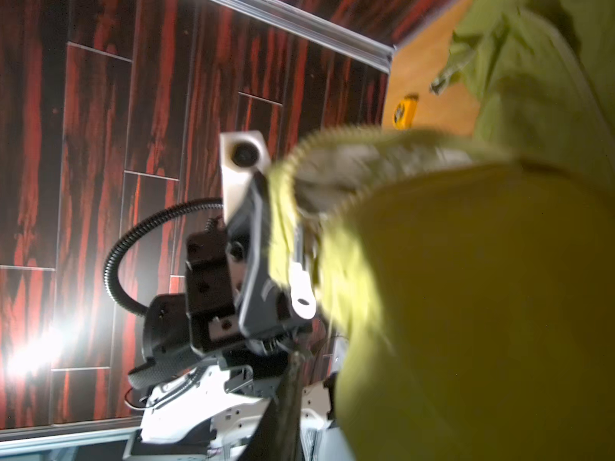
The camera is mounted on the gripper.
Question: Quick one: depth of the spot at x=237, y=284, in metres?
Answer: approx. 0.155 metres

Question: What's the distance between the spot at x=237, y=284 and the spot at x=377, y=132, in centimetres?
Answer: approx. 10.9 centimetres

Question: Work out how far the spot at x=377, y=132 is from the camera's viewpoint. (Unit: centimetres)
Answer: approx. 10.9 centimetres

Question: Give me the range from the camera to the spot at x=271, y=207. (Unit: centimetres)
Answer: approx. 10.8 centimetres

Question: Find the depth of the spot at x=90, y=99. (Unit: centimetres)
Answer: approx. 60.5 centimetres

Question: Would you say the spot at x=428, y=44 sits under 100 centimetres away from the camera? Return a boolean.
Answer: true

